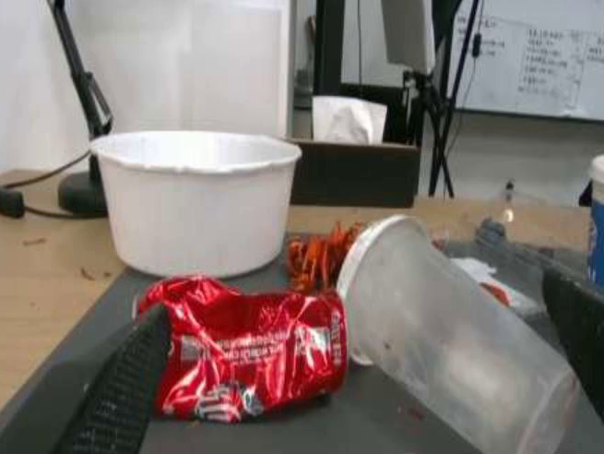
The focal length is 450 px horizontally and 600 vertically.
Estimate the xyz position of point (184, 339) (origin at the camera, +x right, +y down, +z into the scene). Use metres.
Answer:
(-0.071, 0.051, 0.272)

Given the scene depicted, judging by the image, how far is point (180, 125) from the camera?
82.2 cm

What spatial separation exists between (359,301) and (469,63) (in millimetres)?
2474

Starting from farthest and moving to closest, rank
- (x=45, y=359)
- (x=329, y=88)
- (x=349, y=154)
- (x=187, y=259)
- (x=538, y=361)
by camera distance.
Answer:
(x=329, y=88) → (x=349, y=154) → (x=187, y=259) → (x=45, y=359) → (x=538, y=361)

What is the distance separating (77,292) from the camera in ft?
1.40

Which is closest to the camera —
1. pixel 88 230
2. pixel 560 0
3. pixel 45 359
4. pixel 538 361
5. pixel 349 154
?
pixel 538 361

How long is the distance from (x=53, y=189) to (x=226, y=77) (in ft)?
1.01

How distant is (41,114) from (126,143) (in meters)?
0.38

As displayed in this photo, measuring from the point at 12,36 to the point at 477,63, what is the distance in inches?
89.90

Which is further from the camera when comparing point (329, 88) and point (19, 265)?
point (329, 88)

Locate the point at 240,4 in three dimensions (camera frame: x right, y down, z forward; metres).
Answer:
(-0.105, -0.285, 0.789)

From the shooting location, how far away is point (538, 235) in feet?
2.03

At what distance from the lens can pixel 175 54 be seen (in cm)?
80.1

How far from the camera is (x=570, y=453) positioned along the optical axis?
0.847 feet

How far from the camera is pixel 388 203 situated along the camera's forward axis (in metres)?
0.75

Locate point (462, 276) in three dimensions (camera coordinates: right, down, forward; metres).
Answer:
(0.101, 0.024, 0.279)

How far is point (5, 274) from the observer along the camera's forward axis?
45.1cm

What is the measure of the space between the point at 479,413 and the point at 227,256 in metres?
0.28

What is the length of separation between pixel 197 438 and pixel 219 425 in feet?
0.05

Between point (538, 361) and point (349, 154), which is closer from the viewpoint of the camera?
point (538, 361)

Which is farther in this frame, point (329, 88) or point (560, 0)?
point (560, 0)

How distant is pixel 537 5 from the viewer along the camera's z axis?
2.42m

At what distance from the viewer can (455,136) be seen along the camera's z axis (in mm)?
2751
